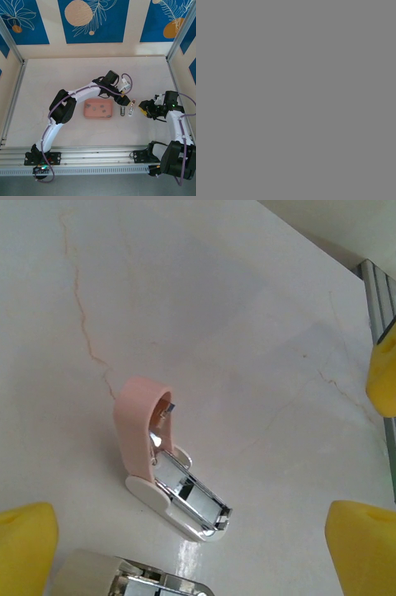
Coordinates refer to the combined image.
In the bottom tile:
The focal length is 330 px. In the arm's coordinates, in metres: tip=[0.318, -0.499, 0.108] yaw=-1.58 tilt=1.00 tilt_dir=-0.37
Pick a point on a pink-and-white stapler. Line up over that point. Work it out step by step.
Pink-and-white stapler: pixel (162, 464)
Spot straight below the gripper: (109, 534)
Error right in the image ≈ 0.018 m
Error up in the image ≈ 0.033 m
Image right, in the arm's axes = (cos(yaw), sin(yaw)) = (cos(-1.58), sin(-1.58)) = (-0.009, -1.000)
Image up, in the arm's axes = (-sin(yaw), cos(yaw)) = (1.000, -0.009)
Move = error right × image right + error up × image up = 0.018 × (-0.009, -1.000) + 0.033 × (1.000, -0.009) = (0.033, -0.018) m
Target = tip + move = (0.318, -0.499) + (0.033, -0.018) = (0.351, -0.517) m
Distance to move = √(0.033² + (-0.018)²) = 0.038 m
Already lined up (within 0.02 m)? 0.038 ≥ 0.02, so no
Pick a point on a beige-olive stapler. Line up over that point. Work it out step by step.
Beige-olive stapler: pixel (128, 575)
Spot straight below the gripper: (109, 534)
Error right in the image ≈ 0.003 m
Error up in the image ≈ -0.017 m
Image right, in the arm's axes = (cos(yaw), sin(yaw)) = (cos(-1.58), sin(-1.58)) = (-0.009, -1.000)
Image up, in the arm's axes = (-sin(yaw), cos(yaw)) = (1.000, -0.009)
Move = error right × image right + error up × image up = 0.003 × (-0.009, -1.000) + (-0.017) × (1.000, -0.009) = (-0.017, -0.003) m
Target = tip + move = (0.318, -0.499) + (-0.017, -0.003) = (0.301, -0.502) m
Distance to move = √((-0.017)² + (-0.003)²) = 0.017 m
Already lined up (within 0.02 m)? 0.017 < 0.02, so yes
